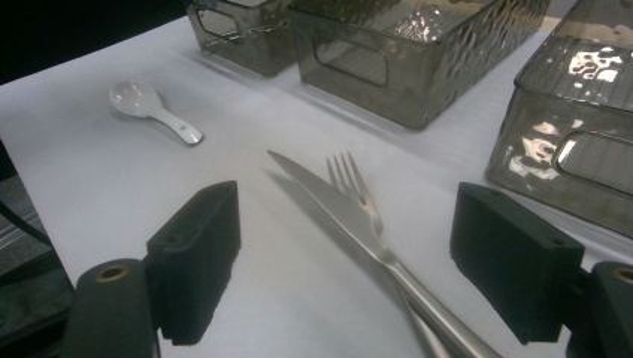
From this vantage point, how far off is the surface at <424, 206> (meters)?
0.221 meters.
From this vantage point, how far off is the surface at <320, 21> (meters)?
0.275 meters.
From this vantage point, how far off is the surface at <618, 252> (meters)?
0.184 meters.
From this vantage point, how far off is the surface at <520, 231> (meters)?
0.076 meters.
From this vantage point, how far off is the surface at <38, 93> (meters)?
0.392 meters.
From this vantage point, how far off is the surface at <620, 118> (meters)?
0.153 meters.
